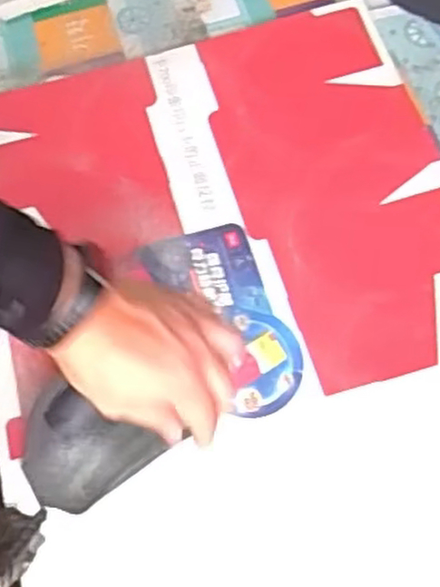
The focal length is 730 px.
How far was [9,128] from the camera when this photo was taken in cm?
72.8

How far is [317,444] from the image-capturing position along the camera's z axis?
645 millimetres

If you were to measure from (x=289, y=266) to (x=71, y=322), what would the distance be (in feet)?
0.995

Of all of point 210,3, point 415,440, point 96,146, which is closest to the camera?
point 415,440

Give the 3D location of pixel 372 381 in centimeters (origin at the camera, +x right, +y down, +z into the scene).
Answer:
(13.0, 7.3, 65.5)

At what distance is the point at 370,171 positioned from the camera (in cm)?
71.0

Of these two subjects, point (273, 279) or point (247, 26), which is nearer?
point (273, 279)

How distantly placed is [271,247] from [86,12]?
0.351 meters

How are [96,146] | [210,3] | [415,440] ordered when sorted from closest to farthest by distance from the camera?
[415,440], [96,146], [210,3]

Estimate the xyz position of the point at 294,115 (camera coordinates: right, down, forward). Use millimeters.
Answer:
(75, -180, 727)

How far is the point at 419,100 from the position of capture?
74.3 cm

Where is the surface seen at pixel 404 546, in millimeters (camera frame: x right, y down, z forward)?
(148, 202, 642)

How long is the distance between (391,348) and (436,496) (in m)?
0.123

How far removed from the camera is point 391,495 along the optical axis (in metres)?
0.648

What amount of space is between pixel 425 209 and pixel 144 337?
35.9 centimetres

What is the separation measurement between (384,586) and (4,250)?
0.424 meters

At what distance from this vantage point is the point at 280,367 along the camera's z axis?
0.654 m

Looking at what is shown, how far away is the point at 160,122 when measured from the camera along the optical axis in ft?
2.415

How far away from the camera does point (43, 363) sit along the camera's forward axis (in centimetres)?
64.2

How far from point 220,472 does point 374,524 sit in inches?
5.22

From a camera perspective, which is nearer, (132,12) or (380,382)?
(380,382)

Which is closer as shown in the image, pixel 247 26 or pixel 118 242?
pixel 118 242

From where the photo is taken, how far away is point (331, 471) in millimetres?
646
